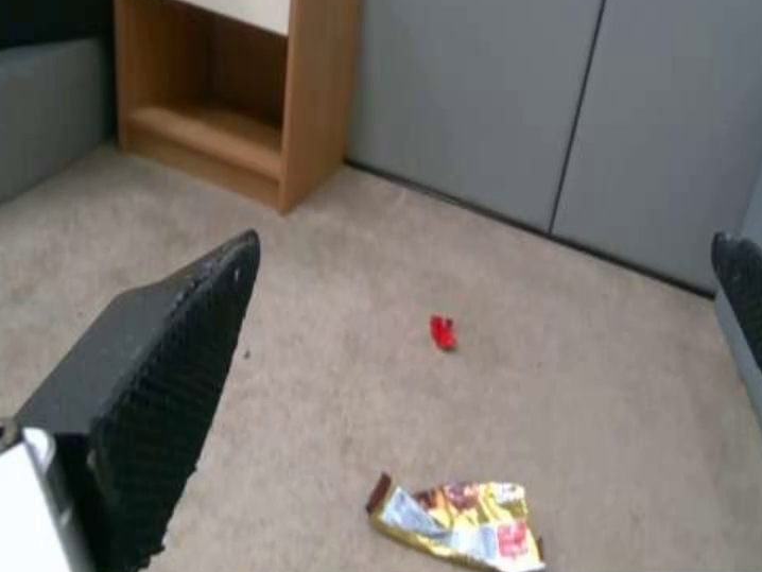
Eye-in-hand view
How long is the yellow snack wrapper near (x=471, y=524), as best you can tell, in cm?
I'd say 19.0 centimetres.
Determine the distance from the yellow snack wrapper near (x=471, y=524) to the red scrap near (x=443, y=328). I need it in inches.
Somewhere around 14.1 inches.
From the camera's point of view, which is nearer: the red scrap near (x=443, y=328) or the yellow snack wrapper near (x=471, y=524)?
The yellow snack wrapper is closer to the camera.
